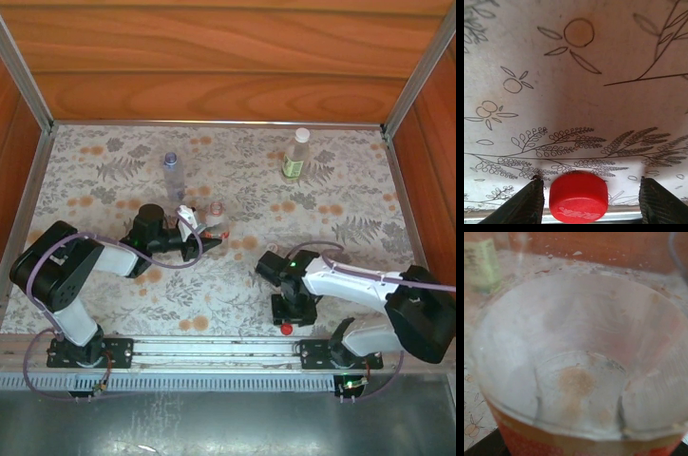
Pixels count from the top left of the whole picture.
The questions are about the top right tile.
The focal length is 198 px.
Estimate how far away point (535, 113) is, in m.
0.07
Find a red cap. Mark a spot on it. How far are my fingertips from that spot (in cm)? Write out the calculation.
Where the fingertips would meet: pixel (592, 189), depth ≈ 9.6 cm
Red cap: pixel (578, 197), depth ≈ 8.9 cm
Ahead = object depth - fingertip depth = 8.9 - 9.6 = -0.7 cm
Right of the fingertips ≈ -0.6 cm
Down from the fingertips ≈ 0.1 cm
Straight-line distance = sqrt(ahead^2 + right^2 + down^2) = sqrt((-0.7)^2 + (-0.6)^2 + 0.1^2) = 0.9 cm
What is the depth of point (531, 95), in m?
0.07
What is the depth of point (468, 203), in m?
0.11
